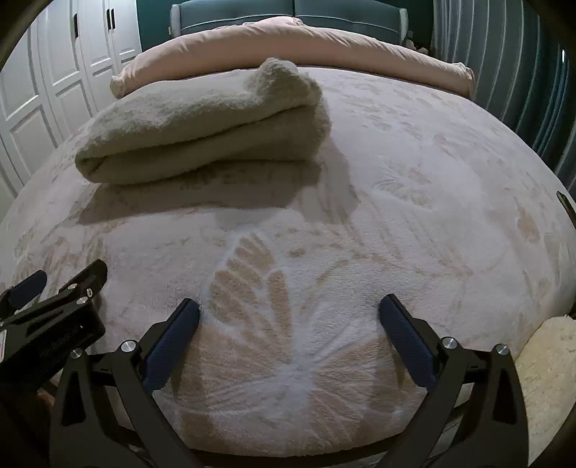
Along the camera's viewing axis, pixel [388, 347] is 0.089 m out.
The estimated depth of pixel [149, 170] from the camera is 0.155 m.
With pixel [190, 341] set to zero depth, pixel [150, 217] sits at 0.046 m.
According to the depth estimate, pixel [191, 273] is 0.110 m from the camera.
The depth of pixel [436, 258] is 0.117 m.
